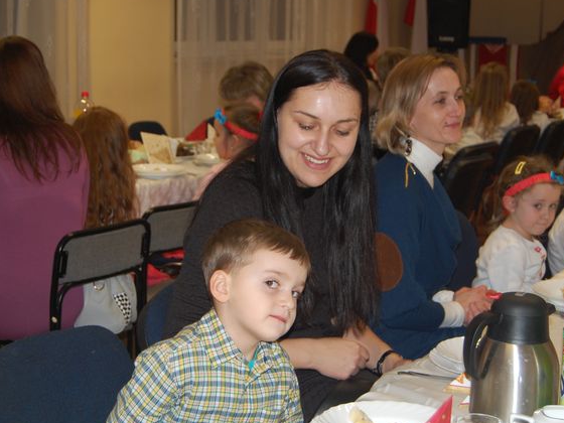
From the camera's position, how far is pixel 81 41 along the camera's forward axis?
22.8 ft

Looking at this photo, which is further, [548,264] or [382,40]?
[382,40]

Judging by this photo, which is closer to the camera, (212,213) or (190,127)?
(212,213)

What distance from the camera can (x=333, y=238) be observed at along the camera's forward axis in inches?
89.9

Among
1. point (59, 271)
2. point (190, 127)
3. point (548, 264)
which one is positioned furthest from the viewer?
point (190, 127)

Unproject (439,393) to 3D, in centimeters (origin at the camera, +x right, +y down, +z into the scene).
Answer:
(30, 35, 186)

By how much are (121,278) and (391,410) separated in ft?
6.94

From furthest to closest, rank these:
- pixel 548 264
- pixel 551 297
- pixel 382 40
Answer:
pixel 382 40, pixel 548 264, pixel 551 297

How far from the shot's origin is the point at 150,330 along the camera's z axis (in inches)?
79.4

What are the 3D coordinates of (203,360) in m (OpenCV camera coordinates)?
(-0.14, 0.26, 1.71)

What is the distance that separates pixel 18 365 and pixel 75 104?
554cm

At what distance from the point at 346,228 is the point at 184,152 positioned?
315 centimetres

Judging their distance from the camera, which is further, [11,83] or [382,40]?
[382,40]

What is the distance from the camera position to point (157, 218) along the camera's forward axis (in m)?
3.63

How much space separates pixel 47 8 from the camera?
21.8ft

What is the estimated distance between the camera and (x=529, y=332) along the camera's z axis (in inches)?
61.3

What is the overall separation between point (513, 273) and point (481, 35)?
32.6ft

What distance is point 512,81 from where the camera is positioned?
11859 millimetres

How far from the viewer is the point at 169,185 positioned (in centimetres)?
481

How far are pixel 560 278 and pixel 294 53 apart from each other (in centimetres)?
666

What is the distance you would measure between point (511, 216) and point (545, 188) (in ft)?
0.57

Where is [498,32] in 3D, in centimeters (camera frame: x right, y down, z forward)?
(279, -231, 1259)

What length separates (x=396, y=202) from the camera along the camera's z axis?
2.71 meters
